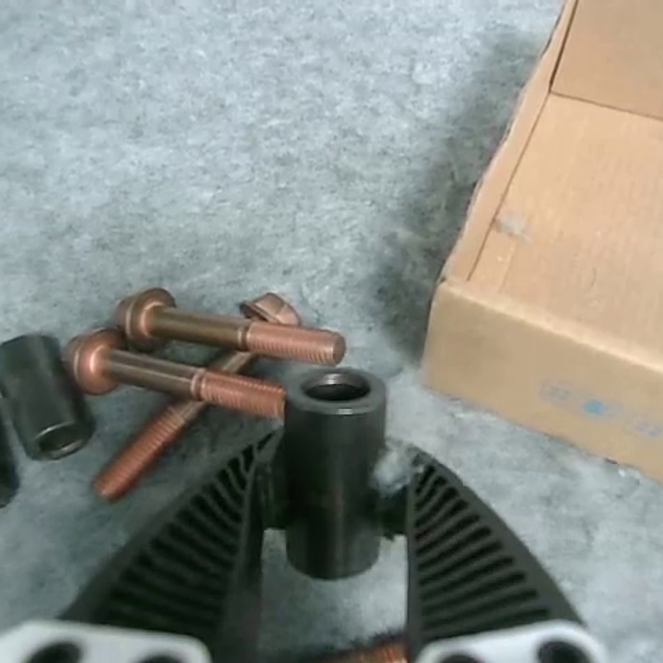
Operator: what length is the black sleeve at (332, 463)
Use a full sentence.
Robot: End to end, the black sleeve at (332, 463) spans about 4.0 cm.
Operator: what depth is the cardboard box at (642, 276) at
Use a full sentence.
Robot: Measured from the camera, the cardboard box at (642, 276) is 20.9 cm away.
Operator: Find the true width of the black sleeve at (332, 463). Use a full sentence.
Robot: The black sleeve at (332, 463) measures 1.9 cm across.
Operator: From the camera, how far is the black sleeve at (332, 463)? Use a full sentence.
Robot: Relative to the camera, the black sleeve at (332, 463) sits at a depth of 11.1 cm.
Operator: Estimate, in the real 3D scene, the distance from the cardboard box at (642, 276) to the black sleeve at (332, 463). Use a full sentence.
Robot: In the real scene, the cardboard box at (642, 276) and the black sleeve at (332, 463) are separated by 14.5 cm, point to point.
